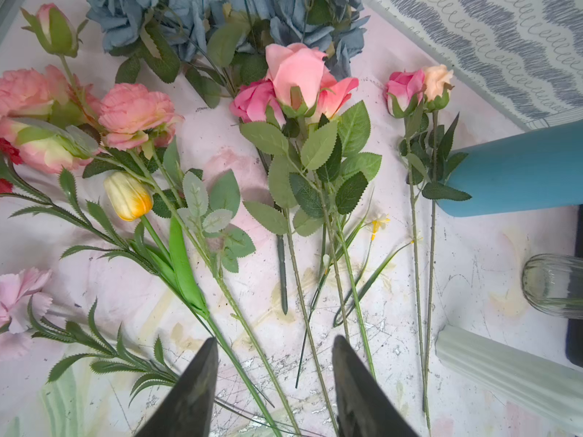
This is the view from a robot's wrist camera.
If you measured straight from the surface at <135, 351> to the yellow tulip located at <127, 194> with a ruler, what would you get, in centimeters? 14.6 centimeters
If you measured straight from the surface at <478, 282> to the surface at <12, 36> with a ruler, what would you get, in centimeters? 66.9 centimeters
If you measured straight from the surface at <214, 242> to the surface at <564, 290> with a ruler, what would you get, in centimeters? 64.3 centimeters
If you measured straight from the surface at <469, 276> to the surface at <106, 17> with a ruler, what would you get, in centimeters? 56.8 centimeters
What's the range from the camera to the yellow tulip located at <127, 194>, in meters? 0.209 meters
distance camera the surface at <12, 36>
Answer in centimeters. 20.2 centimeters
